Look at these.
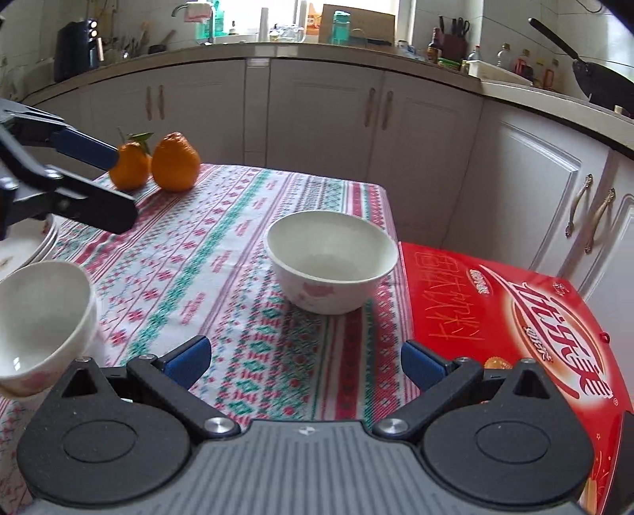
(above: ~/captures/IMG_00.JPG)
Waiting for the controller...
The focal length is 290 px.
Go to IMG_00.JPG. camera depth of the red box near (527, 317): 27.8cm
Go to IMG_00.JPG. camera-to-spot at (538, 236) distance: 54.1cm
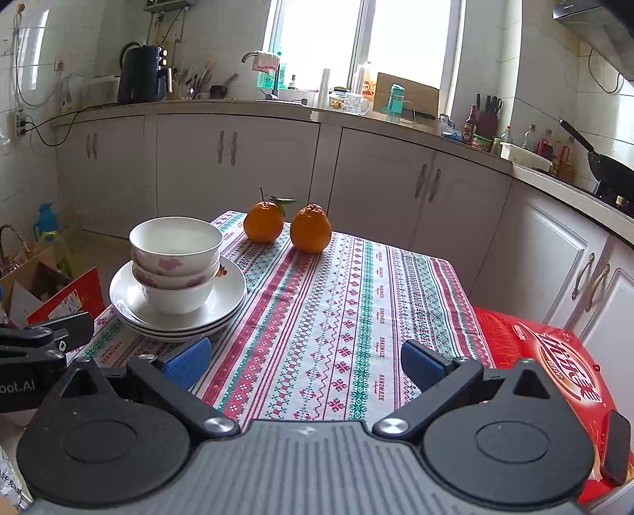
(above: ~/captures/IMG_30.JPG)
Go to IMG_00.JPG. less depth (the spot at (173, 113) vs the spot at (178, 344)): the spot at (178, 344)
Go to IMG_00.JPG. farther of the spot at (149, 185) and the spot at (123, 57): the spot at (123, 57)
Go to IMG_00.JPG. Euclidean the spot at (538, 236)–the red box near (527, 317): 41.3cm
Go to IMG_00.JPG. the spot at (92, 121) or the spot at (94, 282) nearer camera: the spot at (94, 282)
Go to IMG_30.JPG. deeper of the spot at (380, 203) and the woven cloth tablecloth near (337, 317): the spot at (380, 203)
